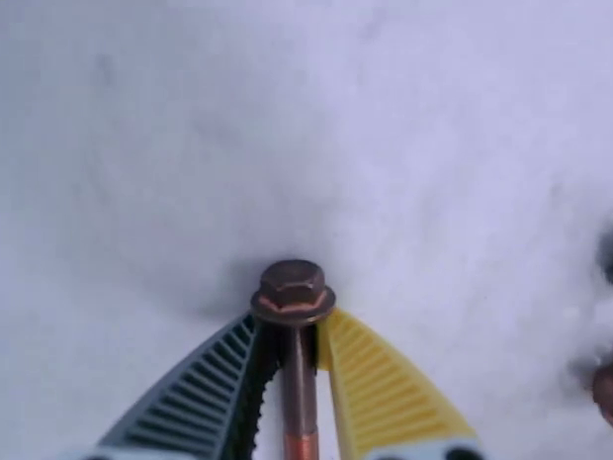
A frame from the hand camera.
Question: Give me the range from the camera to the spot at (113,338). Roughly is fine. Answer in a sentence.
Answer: From the lens, the spot at (113,338) is about 13 cm away.

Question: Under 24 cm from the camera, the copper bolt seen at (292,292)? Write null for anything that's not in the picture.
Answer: yes

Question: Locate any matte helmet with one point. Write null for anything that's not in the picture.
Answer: null

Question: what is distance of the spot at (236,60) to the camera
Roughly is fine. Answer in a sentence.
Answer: Judging by eye, the spot at (236,60) is 11 cm from the camera.

